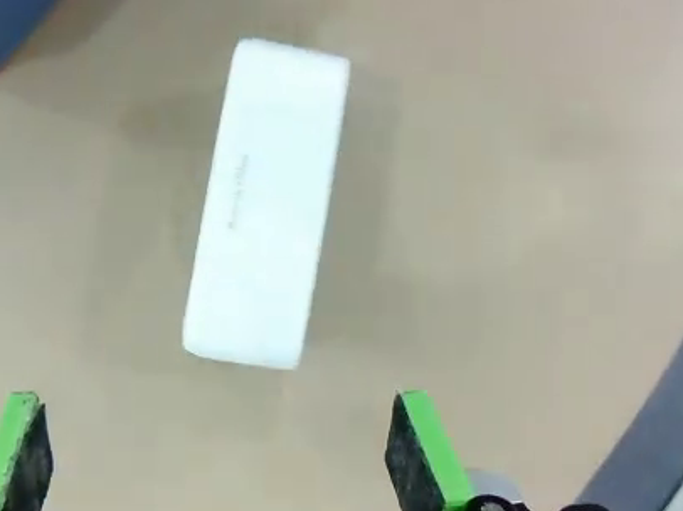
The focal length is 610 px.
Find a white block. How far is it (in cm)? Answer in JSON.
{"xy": [283, 113], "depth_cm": 23.9}
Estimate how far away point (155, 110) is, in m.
0.312
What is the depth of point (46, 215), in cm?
31.1
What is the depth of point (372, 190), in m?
0.306
